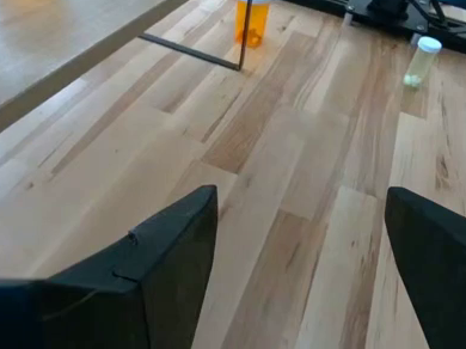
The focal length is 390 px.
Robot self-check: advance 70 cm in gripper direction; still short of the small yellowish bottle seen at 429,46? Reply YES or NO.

NO.

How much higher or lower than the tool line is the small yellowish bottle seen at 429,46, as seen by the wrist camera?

Up: 0.2 cm.

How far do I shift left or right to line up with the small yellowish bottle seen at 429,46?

Right: 17.6 cm.

